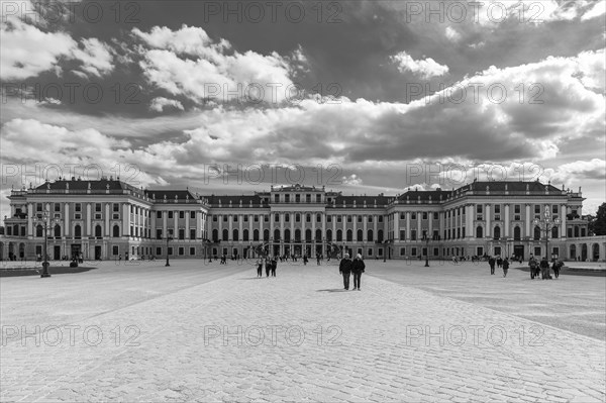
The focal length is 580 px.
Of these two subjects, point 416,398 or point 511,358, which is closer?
point 416,398

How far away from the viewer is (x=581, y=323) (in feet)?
48.2

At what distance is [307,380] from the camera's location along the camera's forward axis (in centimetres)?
845

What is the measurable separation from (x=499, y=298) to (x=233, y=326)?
12463 millimetres

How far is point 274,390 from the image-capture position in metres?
7.93

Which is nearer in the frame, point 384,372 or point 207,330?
point 384,372

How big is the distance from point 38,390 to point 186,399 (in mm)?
2176

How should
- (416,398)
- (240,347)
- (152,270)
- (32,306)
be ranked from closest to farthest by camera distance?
(416,398) < (240,347) < (32,306) < (152,270)

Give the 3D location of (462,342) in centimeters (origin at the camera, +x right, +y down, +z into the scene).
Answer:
(321, 285, 1159)

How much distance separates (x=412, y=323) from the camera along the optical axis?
14195 millimetres

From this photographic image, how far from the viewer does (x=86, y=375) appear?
8.74m

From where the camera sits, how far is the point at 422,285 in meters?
29.8

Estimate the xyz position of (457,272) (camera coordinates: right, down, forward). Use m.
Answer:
(13.20, 6.06, 49.31)

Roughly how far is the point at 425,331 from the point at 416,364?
3.48 metres

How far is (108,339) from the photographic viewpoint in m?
11.8

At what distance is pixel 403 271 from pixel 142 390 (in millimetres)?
44646

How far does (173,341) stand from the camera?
11.6 meters

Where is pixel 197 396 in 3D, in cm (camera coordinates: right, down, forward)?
(-140, 258, 761)

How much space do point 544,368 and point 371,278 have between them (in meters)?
28.1

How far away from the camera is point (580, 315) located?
1648cm

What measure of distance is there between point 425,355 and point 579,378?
2.56 m

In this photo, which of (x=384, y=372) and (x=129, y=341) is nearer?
(x=384, y=372)

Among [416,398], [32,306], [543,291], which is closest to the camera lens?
[416,398]
